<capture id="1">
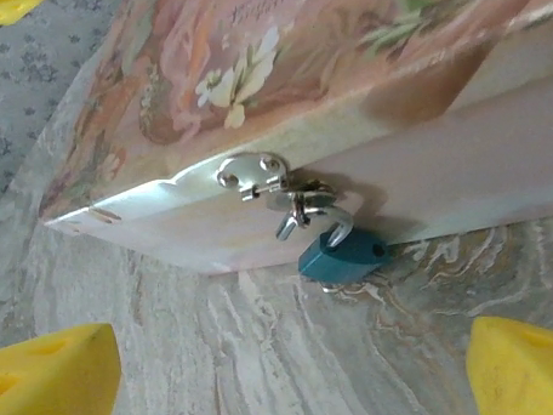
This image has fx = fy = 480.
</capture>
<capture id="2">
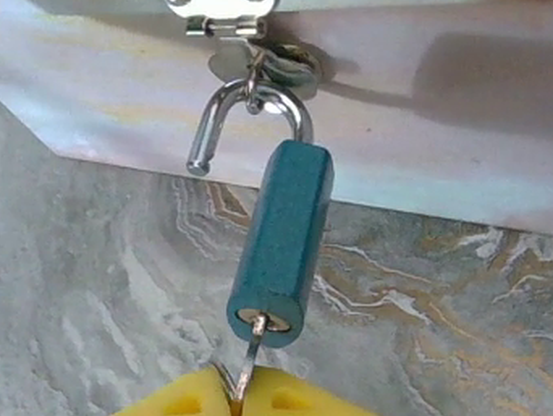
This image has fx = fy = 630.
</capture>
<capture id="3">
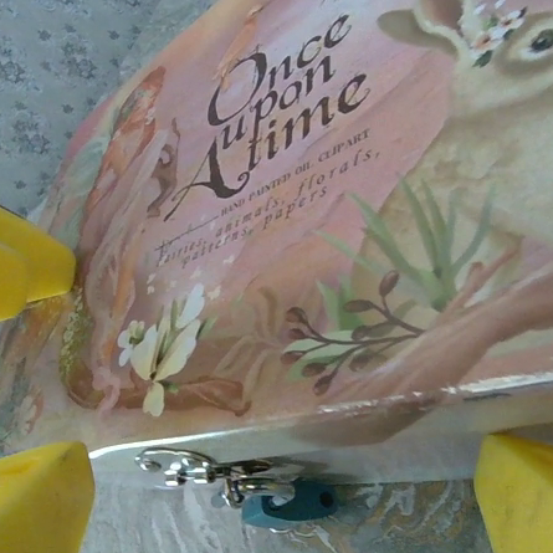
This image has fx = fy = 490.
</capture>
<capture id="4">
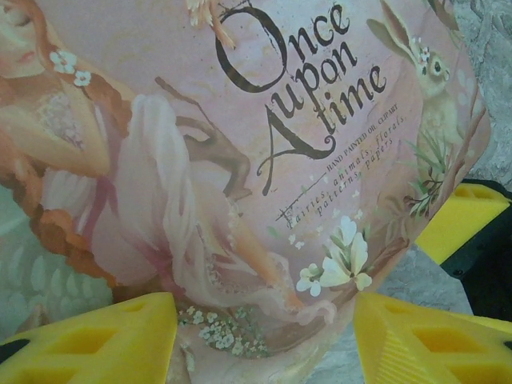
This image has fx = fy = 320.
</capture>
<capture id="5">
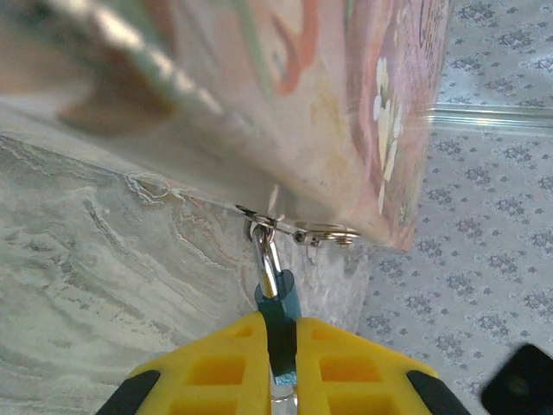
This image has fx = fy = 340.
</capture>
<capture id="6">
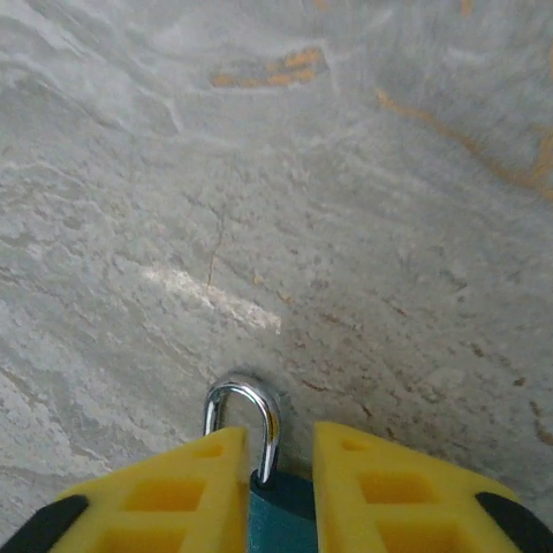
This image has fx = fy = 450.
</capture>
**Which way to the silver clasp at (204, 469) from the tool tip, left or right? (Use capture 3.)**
left

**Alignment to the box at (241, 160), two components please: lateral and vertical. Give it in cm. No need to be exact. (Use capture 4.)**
1 centimetre left and 4 centimetres up

